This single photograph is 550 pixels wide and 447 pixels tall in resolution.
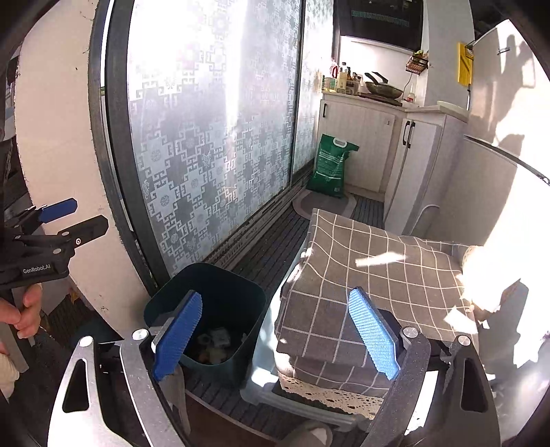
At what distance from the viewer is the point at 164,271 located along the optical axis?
1.719 feet

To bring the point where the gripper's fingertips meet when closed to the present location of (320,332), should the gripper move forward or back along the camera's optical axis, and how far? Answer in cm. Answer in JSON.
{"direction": "forward", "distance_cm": 7.0}

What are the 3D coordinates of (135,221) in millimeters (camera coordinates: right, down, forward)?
(-307, -23, 394)

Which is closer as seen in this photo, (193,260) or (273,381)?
(273,381)

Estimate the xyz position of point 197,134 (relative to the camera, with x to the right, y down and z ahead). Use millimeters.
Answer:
(-203, -255, 487)

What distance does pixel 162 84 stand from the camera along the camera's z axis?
322 millimetres

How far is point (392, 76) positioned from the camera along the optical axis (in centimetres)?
120.0

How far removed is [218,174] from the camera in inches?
24.75

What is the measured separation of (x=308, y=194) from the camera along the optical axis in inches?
56.19

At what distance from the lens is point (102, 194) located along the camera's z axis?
273 millimetres

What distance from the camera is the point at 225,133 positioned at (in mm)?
584

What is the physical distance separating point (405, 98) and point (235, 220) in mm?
1693

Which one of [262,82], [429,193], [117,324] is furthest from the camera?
[262,82]

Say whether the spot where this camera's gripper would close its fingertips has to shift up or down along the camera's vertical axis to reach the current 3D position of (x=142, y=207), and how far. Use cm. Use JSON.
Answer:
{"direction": "up", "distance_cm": 9.0}

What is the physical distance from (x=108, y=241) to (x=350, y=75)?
5.833ft

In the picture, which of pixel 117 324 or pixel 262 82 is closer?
pixel 117 324

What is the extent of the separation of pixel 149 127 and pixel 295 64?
2.703 ft

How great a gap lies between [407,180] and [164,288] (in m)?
0.921

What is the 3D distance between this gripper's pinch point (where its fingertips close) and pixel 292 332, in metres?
0.102

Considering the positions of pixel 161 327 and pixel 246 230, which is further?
pixel 246 230

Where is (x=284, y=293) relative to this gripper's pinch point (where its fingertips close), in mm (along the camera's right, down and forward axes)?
(10, 32, 99)

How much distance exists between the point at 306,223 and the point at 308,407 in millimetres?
939

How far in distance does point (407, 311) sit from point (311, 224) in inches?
7.40

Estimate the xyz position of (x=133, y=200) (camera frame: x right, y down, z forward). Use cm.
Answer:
(-30.1, -6.6, 37.2)

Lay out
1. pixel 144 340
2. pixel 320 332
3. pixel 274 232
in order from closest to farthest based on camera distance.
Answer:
1. pixel 144 340
2. pixel 320 332
3. pixel 274 232

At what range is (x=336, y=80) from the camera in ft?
3.750

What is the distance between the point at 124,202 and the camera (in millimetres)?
356
